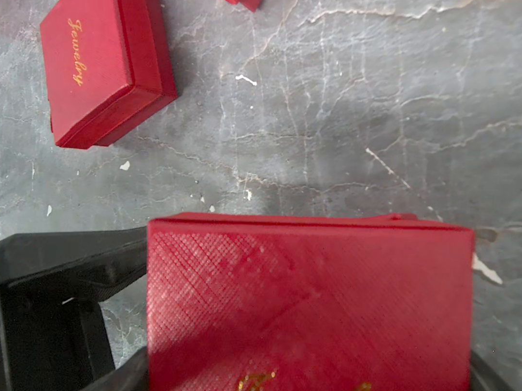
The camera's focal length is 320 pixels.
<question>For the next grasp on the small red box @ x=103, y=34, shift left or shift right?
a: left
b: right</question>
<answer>a</answer>
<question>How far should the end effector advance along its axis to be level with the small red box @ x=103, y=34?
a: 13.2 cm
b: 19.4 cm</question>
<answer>a</answer>
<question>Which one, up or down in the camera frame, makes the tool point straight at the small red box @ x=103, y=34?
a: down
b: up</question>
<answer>b</answer>
